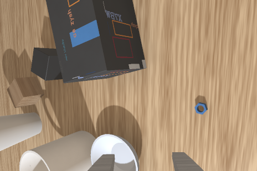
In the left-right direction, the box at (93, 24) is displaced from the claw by 2 in to the left.
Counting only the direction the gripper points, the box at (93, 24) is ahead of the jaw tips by 5 in.
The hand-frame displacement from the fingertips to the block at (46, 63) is 6 in to the left, 0 in up and 9 in forward.
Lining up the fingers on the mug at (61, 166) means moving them 4 in to the left and 5 in down.
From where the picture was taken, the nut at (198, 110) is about 10 in away.
